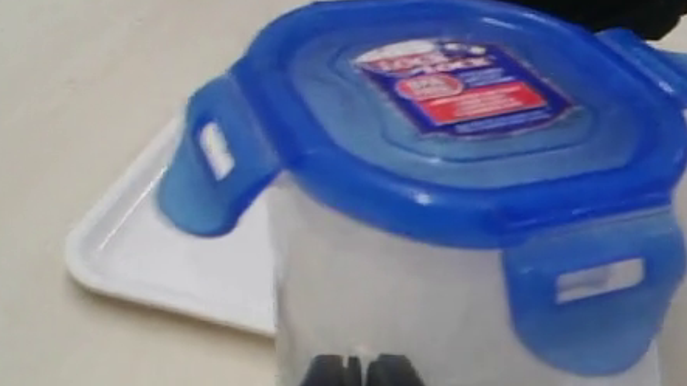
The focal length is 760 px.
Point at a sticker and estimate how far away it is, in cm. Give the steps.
Pixel: (455, 87)
Edge pixels: (369, 79), (567, 98)
Size in pixels = sqrt((567 - 369)^2 + (98 - 79)^2) = 199 px
Physical size ≈ 3.7 cm
Distance = focal length * physical size / size in pixels = 760 * 3.7 / 199 = 14.1 cm
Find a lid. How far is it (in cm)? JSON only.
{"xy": [455, 121], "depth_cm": 13.4}
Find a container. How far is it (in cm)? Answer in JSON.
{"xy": [472, 160], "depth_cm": 12.5}
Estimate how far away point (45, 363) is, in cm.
29.2
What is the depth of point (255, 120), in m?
0.132
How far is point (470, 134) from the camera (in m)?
0.132
